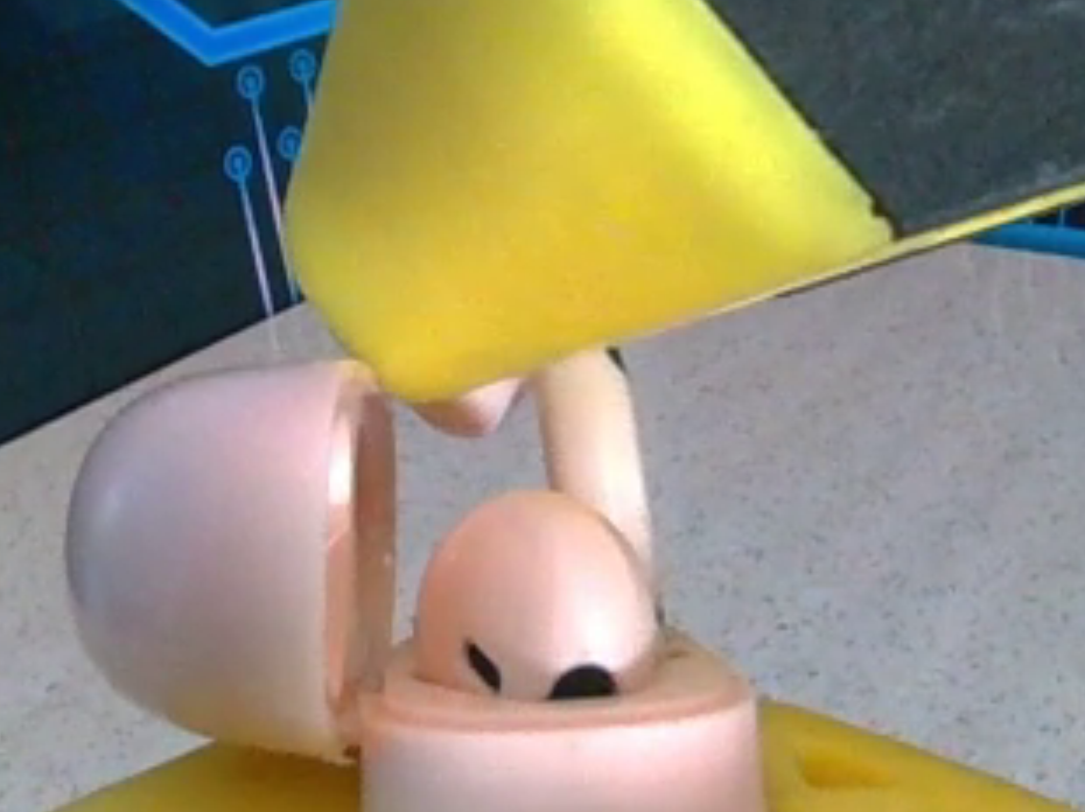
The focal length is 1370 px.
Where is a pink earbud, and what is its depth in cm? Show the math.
Pixel: (533, 593)
Endpoints: (421, 595), (649, 595)
Apparent span = 649 - 421 = 228 px
Actual span ≈ 1.1 cm
Distance from the camera = focal length × actual span / apparent span = 1370 × 1.1 / 228 = 6.6 cm
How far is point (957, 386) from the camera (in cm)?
57.8
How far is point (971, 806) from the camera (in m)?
0.07
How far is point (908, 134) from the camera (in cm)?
6.3
